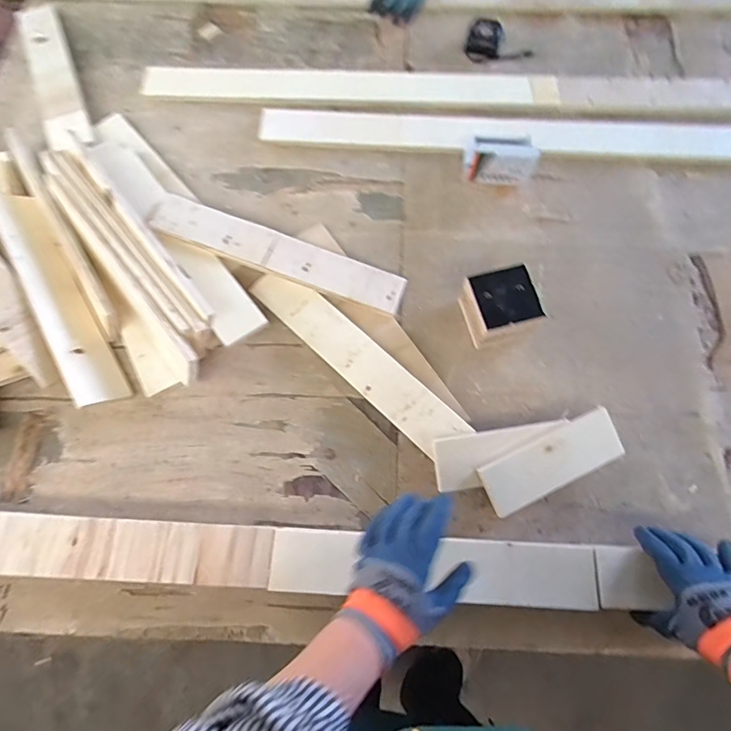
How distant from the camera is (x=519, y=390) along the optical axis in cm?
68.0

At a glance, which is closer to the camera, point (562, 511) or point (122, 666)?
point (562, 511)

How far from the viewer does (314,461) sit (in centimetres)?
64.8

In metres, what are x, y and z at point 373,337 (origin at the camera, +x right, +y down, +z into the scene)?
(0.013, -0.043, 0.693)

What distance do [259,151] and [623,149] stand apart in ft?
2.198

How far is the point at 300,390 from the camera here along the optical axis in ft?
2.235

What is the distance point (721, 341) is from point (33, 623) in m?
1.055

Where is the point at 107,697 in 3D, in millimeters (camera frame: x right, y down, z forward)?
(-648, 832, 1126)

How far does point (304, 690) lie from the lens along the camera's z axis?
355 millimetres

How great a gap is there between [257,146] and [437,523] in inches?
28.56

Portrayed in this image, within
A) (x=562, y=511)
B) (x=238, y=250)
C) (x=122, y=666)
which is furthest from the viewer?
(x=122, y=666)

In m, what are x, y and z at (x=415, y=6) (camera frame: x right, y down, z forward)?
(0.107, -0.772, 0.964)

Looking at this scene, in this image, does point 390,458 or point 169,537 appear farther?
point 390,458

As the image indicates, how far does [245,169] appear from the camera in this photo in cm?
81.5

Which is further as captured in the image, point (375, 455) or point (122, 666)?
point (122, 666)

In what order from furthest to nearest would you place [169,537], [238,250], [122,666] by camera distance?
[122,666] → [238,250] → [169,537]

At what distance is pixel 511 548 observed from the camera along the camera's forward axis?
1.835 feet

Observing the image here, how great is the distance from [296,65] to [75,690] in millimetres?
1576

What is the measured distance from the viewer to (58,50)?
0.871 meters

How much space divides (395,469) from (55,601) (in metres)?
0.482

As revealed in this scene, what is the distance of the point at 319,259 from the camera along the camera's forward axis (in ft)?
2.323

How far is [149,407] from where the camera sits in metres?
0.667

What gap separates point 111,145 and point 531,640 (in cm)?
101.9
